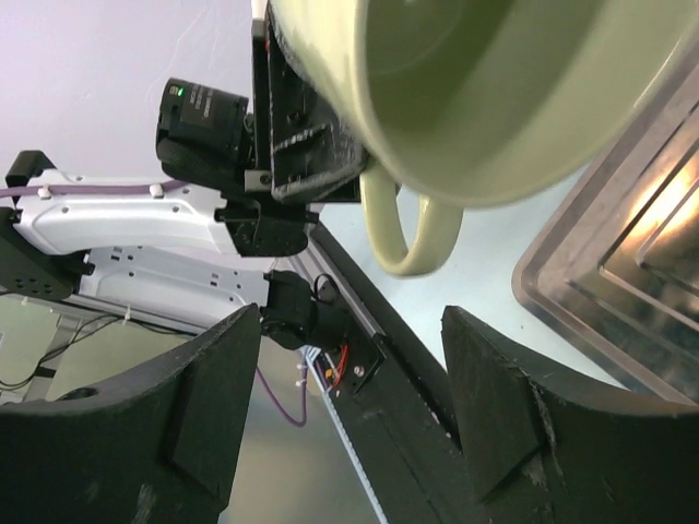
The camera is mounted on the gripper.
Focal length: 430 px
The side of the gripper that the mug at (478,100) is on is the right.
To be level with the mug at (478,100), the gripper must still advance 37 mm.
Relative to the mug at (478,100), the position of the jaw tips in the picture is lower.
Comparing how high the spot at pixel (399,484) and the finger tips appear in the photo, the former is lower.
